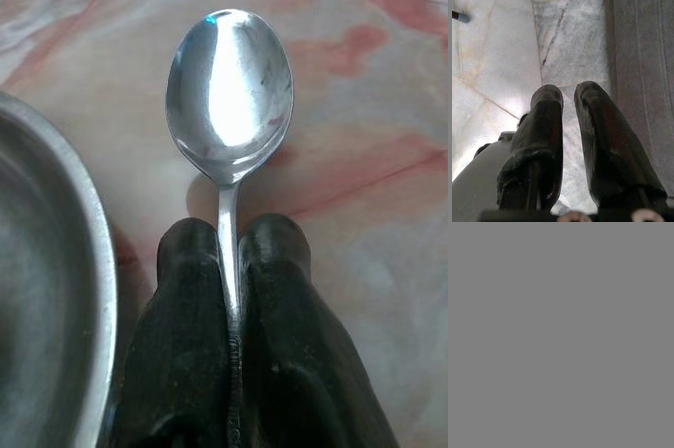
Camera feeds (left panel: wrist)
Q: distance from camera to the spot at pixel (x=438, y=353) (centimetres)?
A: The estimated depth of the spot at pixel (x=438, y=353) from the camera is 10.6 centimetres.
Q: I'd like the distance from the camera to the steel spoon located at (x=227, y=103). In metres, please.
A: The distance from the camera to the steel spoon located at (x=227, y=103) is 0.113 metres.
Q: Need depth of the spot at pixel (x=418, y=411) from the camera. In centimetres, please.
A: Looking through the camera, the spot at pixel (x=418, y=411) is about 9.9 centimetres away.
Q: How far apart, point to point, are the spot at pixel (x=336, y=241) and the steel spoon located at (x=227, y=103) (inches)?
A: The distance from the spot at pixel (x=336, y=241) to the steel spoon located at (x=227, y=103) is 2.2 inches.
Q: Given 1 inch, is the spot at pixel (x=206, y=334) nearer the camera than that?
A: no
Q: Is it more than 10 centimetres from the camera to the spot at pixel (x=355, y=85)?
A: yes
